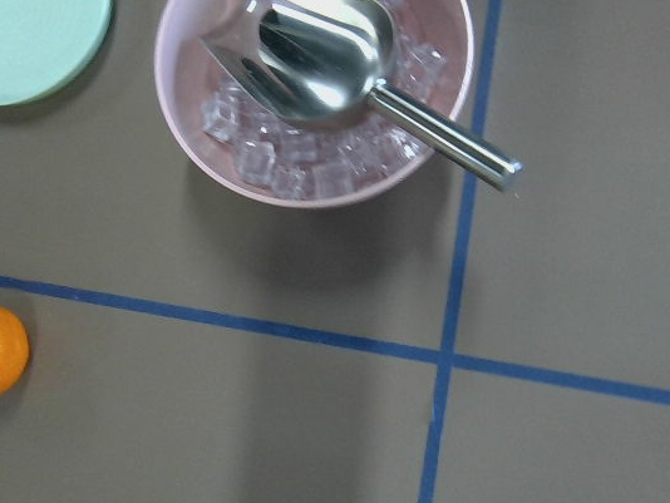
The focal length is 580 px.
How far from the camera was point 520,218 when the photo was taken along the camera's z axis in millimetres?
428

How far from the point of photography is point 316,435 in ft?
1.389

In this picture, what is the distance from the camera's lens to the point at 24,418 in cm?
45.0

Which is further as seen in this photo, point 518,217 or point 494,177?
point 518,217

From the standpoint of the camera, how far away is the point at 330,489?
1.369 feet

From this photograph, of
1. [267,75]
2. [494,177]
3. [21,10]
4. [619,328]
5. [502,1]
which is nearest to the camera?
[494,177]

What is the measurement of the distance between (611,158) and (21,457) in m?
0.500

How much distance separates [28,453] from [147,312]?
142mm

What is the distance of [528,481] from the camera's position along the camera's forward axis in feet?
1.324

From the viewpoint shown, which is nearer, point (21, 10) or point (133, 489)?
point (133, 489)

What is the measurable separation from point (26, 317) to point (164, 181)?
15.6 cm

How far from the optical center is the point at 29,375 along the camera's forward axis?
0.454 metres

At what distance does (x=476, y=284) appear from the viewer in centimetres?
42.6

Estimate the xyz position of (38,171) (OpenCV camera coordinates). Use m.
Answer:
(-0.246, -0.067, 0.478)

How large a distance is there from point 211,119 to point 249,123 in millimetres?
26

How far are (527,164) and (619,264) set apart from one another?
0.315 feet

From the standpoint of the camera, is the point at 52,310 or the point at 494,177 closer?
the point at 494,177

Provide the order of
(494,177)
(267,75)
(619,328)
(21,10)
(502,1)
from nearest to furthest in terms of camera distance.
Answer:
(494,177) → (267,75) → (619,328) → (502,1) → (21,10)

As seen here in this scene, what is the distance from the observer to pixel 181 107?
38.9 cm

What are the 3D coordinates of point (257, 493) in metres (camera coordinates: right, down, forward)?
(-0.056, 0.177, 0.423)

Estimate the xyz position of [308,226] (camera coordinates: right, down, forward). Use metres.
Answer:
(-0.021, -0.019, 0.445)

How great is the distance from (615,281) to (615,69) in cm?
15.9

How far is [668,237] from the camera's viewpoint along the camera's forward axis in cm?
41.5
